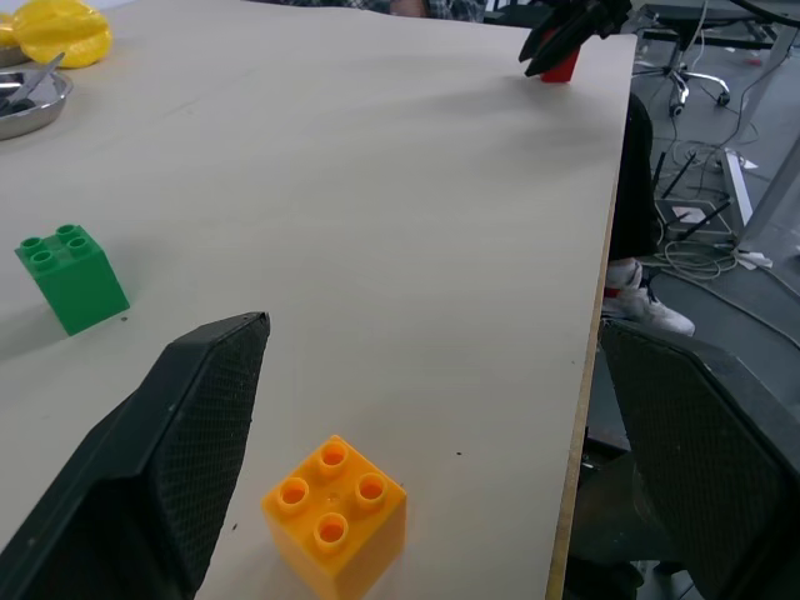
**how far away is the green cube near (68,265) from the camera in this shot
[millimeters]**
That's 224 mm.

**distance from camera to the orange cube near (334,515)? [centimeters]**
Approximately 13.3 cm.

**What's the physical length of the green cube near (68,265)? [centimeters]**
Estimated 4.7 cm.

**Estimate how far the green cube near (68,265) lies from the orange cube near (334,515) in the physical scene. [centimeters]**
17.9 cm

